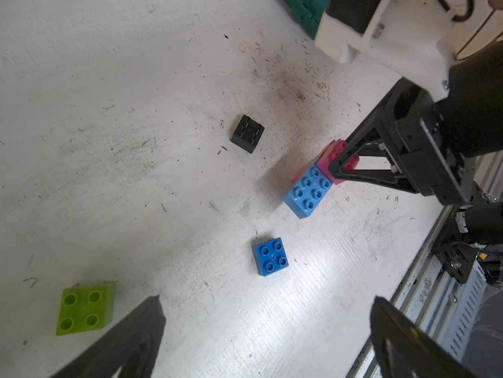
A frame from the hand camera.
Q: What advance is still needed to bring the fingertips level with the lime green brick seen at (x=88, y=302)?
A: 0.051 m
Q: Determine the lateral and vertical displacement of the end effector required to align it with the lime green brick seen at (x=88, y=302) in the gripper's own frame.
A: 0.145 m to the left, 0.066 m down
